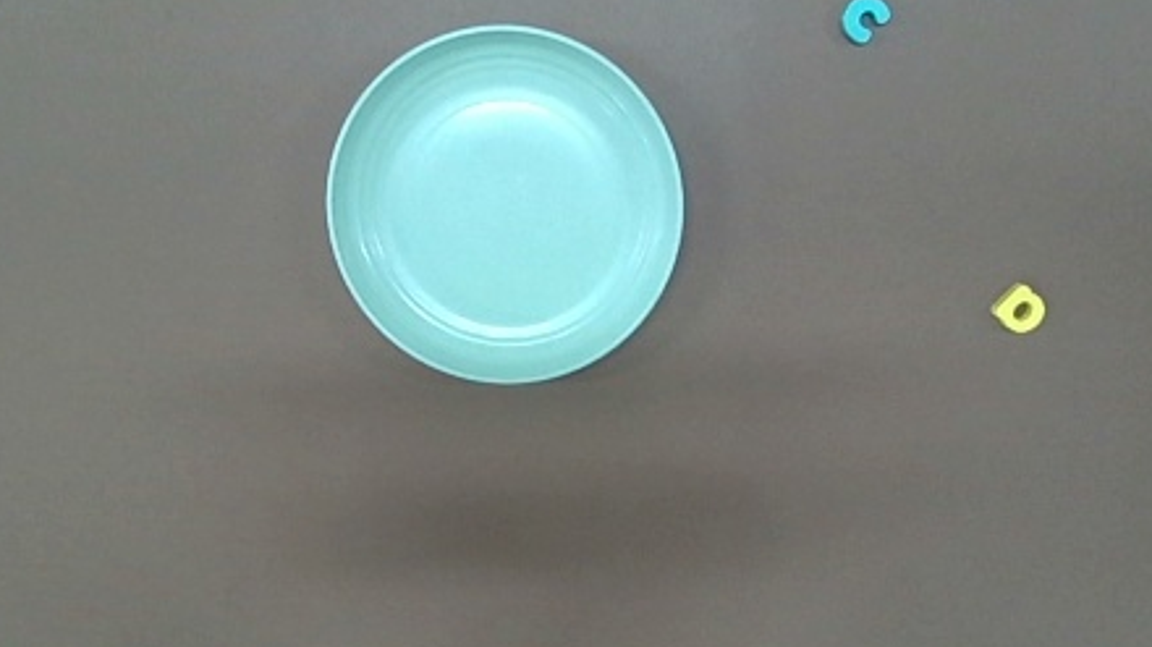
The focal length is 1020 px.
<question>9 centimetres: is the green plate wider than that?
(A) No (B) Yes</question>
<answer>B</answer>
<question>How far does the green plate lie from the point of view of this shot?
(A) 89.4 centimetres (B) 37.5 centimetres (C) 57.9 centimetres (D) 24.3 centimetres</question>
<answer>C</answer>
